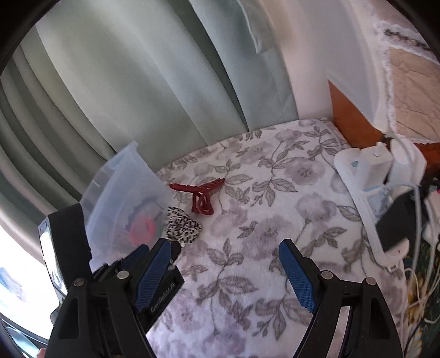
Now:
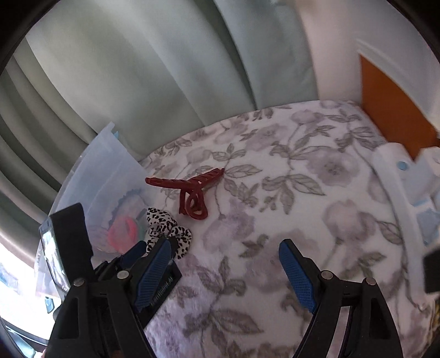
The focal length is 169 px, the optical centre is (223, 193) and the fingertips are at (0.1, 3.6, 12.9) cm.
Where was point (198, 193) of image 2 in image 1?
[206, 196]
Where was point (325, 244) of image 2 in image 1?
[297, 223]
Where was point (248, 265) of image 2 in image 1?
[244, 242]
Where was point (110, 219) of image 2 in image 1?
[127, 223]
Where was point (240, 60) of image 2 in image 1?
[234, 92]
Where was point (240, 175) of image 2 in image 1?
[237, 182]
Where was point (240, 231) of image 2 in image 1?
[238, 220]
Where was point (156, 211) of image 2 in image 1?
[175, 208]
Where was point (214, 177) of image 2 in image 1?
[217, 185]
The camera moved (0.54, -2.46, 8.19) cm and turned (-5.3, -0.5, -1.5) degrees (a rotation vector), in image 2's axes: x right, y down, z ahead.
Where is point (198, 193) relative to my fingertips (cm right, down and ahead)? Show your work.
Same point in image 1: (206, 196)
Lens distortion: small
Without the rotation = (206, 196) rotated by (5.3, 0.5, 1.5) degrees = (208, 180)
Parallax in y = 180 − 193 = -13 px
Pixels from centre = 180 − 193 = -13 px
Depth = (focal length × move down − pixels from centre × move ahead) ÷ parallax = (169 × (-2.46) − (-13) × 8.19) ÷ (-13) = (-415.74 − (-106.47)) ÷ (-13) = -309.27 ÷ (-13) = 23.8 cm
Right of the camera = (x − centre x) × depth ÷ focal length = (198 − 223) × 23.8 ÷ 169 = -3.5 cm
Down from the camera = (y − centre y) × depth ÷ focal length = (193 − 193) × 23.8 ÷ 169 = 0.0 cm
From the fingertips = (right, down, depth) − fingertips = (-3.5, 0.0, 23.8) − (0.1, 3.6, 12.9) = (-3.6, -3.6, 10.9) cm
Between the fingers? no
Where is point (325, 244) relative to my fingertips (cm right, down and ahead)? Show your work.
Same point in image 1: (297, 223)
Lens distortion: too large to triangulate
Depth ≈ 13.9 cm
Right of the camera ≈ 10.1 cm
Down from the camera ≈ 5.0 cm
From the fingertips = (right, down, depth) − fingertips = (10.1, 5.0, 13.9) − (0.1, 3.6, 12.9) = (10.0, 1.4, 1.0) cm
Between the fingers? no
